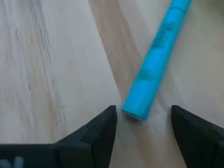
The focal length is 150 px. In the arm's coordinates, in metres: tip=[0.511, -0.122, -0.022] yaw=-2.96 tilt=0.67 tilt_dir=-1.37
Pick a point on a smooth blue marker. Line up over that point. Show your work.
Smooth blue marker: pixel (156, 61)
Spot straight below the gripper: (143, 110)
Gap right in the image ≈ 0.007 m
Gap up in the image ≈ 0.029 m
Image right, in the arm's axes = (cos(yaw), sin(yaw)) = (cos(-2.96), sin(-2.96)) = (-0.984, -0.181)
Image up, in the arm's axes = (-sin(yaw), cos(yaw)) = (0.181, -0.984)
Move = gap right × image right + gap up × image up = 0.007 × (-0.984, -0.181) + 0.029 × (0.181, -0.984) = (-0.002, -0.030) m
Goal = tip + move = (0.511, -0.122) + (-0.002, -0.030) = (0.509, -0.152) m
Distance to move = √((-0.002)² + (-0.030)²) = 0.030 m
Lined up to begin with (within 0.02 m)? 0.030 ≥ 0.02, so no
